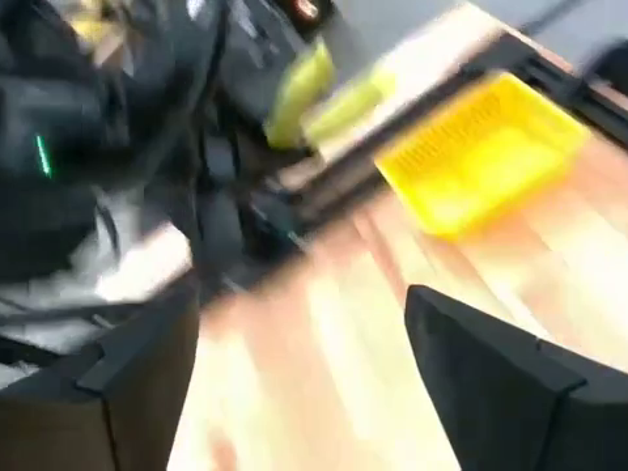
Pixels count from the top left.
Should the jaws be shifted right to match up with the yellow tray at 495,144? Write 1 for yes and 0 for no.
=> 1
How far does the hand have to reach forward to get level with the yellow tray in cm?
=> That'd be 36.0cm.
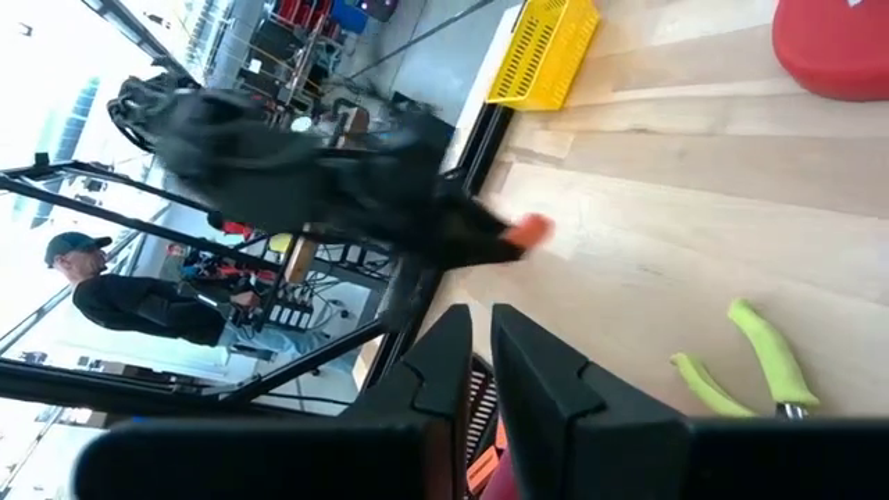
Should the jaws be shifted right to match up with the yellow-green handle at 782,370? Write 1 for yes and 0 for no.
=> 1
How far does the hand have to reach forward to get level with the yellow-green handle at 782,370 in cm?
=> That'd be 11.8cm.
